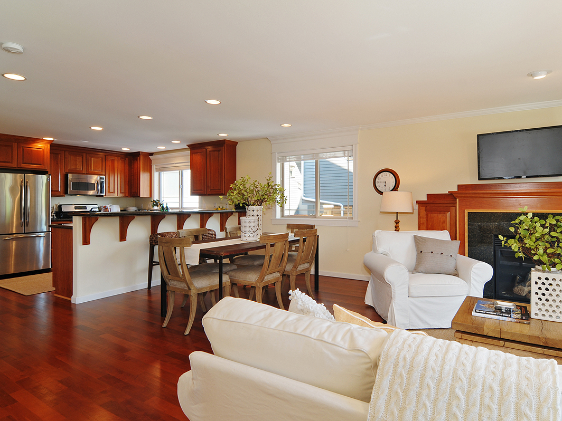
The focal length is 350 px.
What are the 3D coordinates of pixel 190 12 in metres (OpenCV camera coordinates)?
(-0.53, -1.18, 2.11)

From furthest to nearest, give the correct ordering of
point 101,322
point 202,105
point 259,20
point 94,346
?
1. point 202,105
2. point 101,322
3. point 94,346
4. point 259,20

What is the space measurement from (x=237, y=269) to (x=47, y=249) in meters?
4.18

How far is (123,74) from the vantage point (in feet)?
10.2

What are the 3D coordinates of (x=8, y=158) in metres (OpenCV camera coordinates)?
(-4.38, -0.84, 5.78)

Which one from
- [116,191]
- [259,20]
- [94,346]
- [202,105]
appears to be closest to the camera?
[259,20]

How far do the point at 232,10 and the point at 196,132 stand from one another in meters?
3.62

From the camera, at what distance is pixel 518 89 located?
3447 mm

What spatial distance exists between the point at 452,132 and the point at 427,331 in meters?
2.59

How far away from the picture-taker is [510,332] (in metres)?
1.93

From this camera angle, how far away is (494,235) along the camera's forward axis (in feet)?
12.6

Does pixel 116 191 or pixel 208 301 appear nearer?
pixel 208 301

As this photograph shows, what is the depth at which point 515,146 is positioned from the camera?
3981 millimetres

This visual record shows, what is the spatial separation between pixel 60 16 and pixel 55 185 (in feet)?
17.7

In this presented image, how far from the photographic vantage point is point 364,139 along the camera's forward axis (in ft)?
16.7

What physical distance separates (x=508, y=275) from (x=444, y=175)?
1418mm

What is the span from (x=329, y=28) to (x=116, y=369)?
2724mm

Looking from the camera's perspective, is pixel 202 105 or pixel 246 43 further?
pixel 202 105

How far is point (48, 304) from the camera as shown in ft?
13.5

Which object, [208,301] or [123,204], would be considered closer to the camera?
[208,301]

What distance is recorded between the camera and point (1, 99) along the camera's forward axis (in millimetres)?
3861

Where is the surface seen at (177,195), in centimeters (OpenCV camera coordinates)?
(-219, -32, 752)

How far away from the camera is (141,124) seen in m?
5.03
